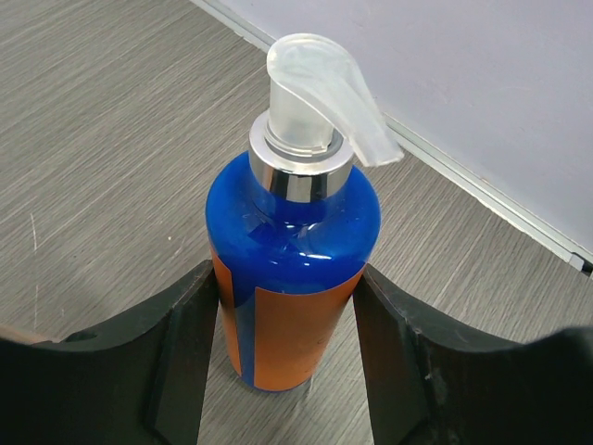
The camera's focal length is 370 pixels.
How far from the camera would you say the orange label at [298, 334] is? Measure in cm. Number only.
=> 13.2
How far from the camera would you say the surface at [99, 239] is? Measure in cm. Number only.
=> 24.3
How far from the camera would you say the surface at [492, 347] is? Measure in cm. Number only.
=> 6.5
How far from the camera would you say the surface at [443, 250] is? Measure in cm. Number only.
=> 25.9
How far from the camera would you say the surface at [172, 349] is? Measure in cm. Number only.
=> 8.9
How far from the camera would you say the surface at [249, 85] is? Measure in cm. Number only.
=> 31.0
